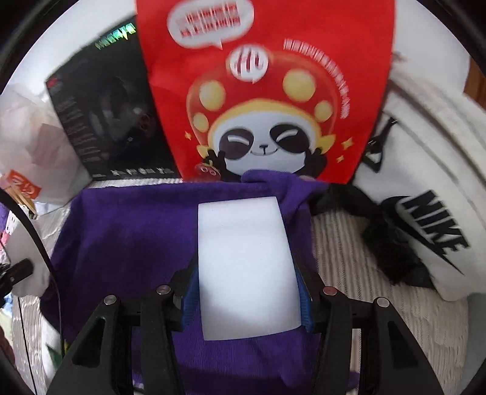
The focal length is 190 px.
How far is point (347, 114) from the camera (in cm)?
14.2
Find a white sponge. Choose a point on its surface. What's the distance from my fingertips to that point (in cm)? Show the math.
Where the fingertips would meet: at (248, 258), depth: about 12.9 cm
White sponge: at (246, 264), depth: about 9.1 cm
Forward = object depth - fingertip depth = 9.1 - 12.9 = -3.8 cm
Right of the fingertips: about -0.1 cm
Down from the fingertips: about -0.7 cm
Straight-line distance = sqrt(forward^2 + right^2 + down^2) = sqrt((-3.8)^2 + (-0.1)^2 + (-0.7)^2) = 3.9 cm
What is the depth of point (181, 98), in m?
0.155
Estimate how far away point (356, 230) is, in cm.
19.9
